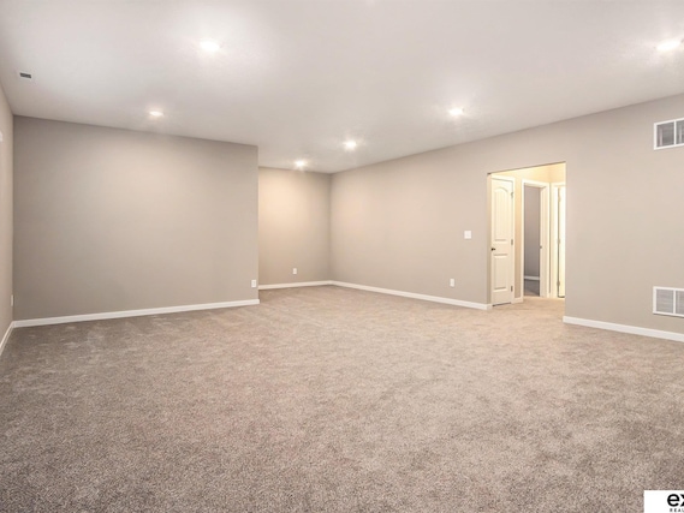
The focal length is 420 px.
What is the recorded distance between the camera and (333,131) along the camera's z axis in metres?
6.25

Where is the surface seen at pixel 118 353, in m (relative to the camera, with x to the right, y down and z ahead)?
(-2.20, 0.96, 4.17)

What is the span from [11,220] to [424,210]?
613cm

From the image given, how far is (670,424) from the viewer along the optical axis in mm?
2515

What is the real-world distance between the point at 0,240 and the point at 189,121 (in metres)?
2.59

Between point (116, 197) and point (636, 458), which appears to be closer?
point (636, 458)

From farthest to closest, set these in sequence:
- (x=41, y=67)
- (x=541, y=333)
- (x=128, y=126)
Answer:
(x=128, y=126)
(x=541, y=333)
(x=41, y=67)

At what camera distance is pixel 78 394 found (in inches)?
122

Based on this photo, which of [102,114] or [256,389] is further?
[102,114]

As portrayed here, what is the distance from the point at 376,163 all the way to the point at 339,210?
158cm

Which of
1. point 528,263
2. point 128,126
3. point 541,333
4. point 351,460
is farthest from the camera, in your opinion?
point 528,263

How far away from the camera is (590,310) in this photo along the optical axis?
5.36m

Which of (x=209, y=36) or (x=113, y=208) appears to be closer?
(x=209, y=36)

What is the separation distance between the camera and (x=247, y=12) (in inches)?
117

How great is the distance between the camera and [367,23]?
3105 millimetres

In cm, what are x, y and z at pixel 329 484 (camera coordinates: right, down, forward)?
(-5, 104, 191)

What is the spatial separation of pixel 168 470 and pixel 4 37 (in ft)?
11.7

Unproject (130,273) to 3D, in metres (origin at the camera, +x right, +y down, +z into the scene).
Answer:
(-3.08, 0.24, 6.18)

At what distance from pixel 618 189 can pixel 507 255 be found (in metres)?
2.37

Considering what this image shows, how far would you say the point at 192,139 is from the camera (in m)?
6.63

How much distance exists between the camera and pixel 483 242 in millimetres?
6669

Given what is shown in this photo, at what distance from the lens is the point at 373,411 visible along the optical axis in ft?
8.97

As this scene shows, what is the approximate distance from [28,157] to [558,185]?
8505 mm
